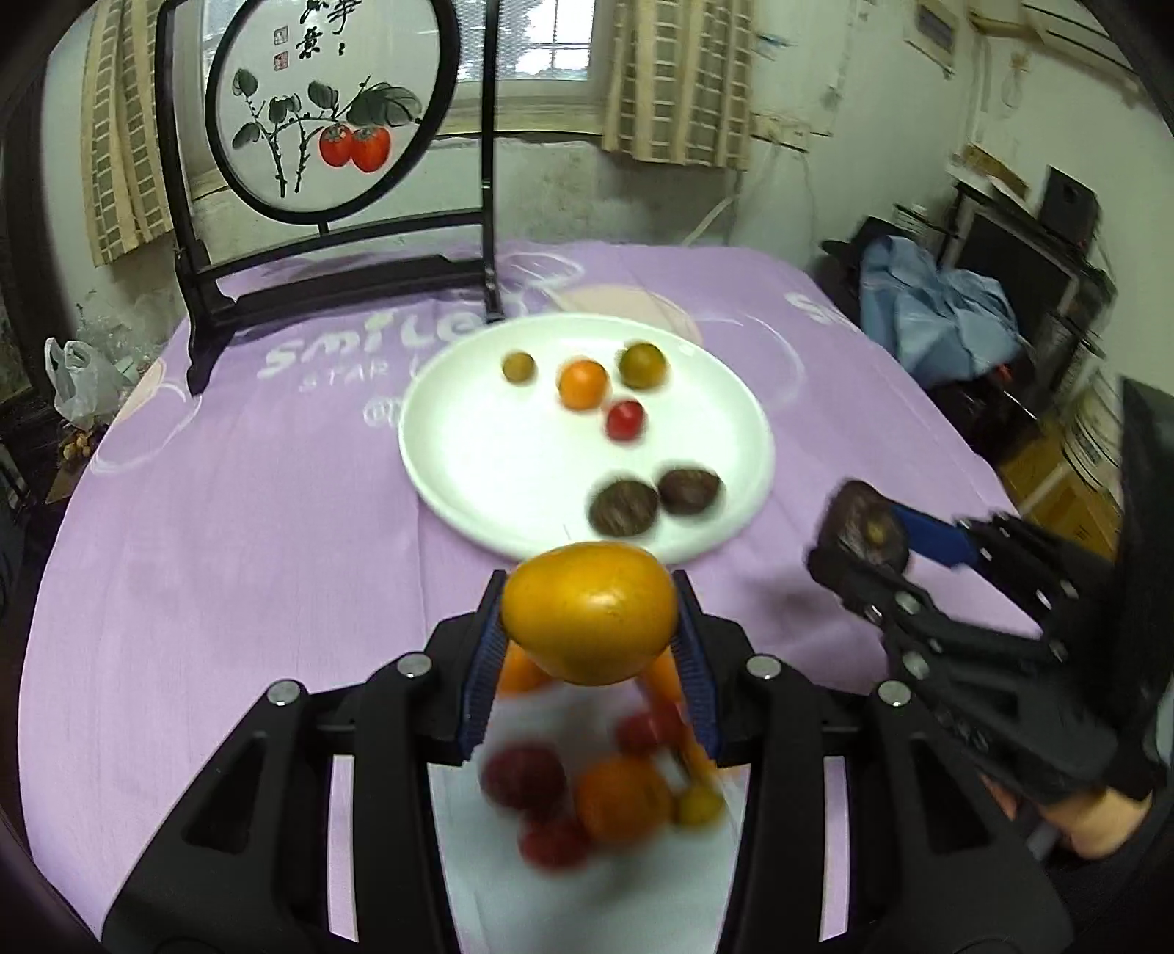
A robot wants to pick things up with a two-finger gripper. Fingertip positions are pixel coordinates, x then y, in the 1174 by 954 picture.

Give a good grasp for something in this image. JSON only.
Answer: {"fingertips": [[489, 365], [545, 368]]}

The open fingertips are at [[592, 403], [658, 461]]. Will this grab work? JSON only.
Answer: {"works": false, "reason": "blocked"}

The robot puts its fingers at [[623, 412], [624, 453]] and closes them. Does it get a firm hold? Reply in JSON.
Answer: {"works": true}

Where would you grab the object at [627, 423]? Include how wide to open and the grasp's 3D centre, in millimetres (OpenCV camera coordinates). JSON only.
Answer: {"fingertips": [[586, 430], [660, 432]], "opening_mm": 53, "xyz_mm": [26, -25, 318]}

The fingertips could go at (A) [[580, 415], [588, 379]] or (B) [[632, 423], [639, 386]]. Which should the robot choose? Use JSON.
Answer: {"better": "A", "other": "misses"}

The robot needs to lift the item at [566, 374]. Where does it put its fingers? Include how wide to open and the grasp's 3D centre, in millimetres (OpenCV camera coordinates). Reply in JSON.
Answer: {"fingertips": [[526, 392], [635, 401]], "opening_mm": 83, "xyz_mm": [-4, -52, 338]}

